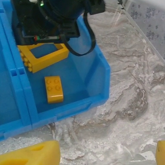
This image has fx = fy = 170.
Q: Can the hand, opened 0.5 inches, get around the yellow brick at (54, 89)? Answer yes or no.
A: No.
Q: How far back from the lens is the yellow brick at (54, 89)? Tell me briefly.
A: 14 inches or so.
